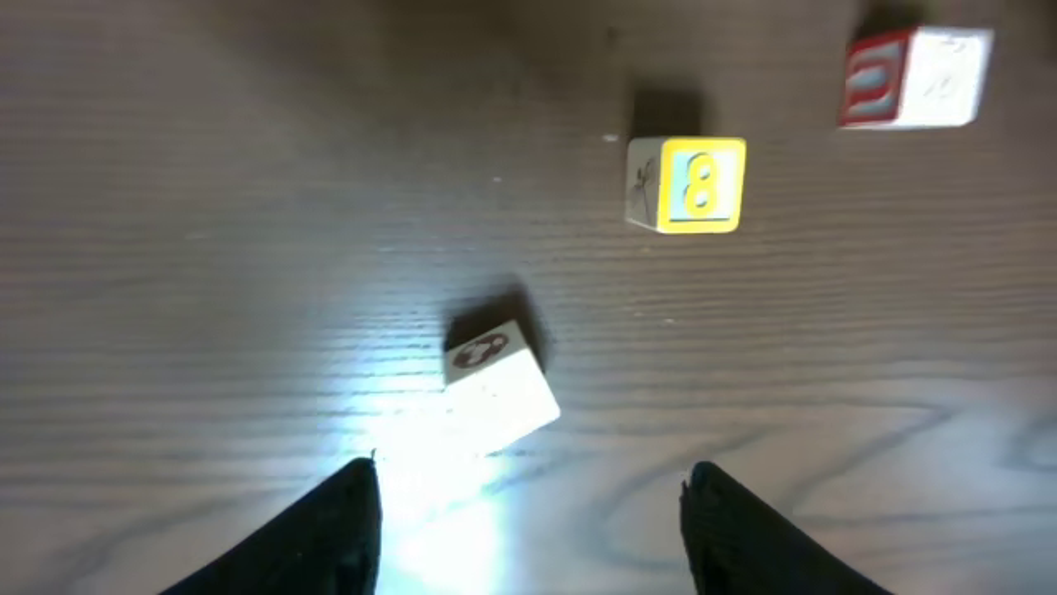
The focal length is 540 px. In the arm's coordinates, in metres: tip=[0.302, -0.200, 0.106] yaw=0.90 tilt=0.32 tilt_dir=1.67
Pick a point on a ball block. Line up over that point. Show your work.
Ball block: pixel (915, 68)
Going straight down, the gripper lands at: (462, 317)
Error right in the image ≈ 0.151 m
Error up in the image ≈ 0.090 m
Image right, in the arm's axes = (cos(yaw), sin(yaw)) = (cos(0.90), sin(0.90)) = (0.622, 0.783)
Image up, in the arm's axes = (-sin(yaw), cos(yaw)) = (-0.783, 0.622)
Move = error right × image right + error up × image up = 0.151 × (0.622, 0.783) + 0.090 × (-0.783, 0.622) = (0.023, 0.174) m
New position = tip + move = (0.302, -0.200) + (0.023, 0.174) = (0.325, -0.026) m
Distance to move = √(0.023² + 0.174²) = 0.176 m
Lined up to begin with (within 0.02 m)? 0.176 ≥ 0.02, so no
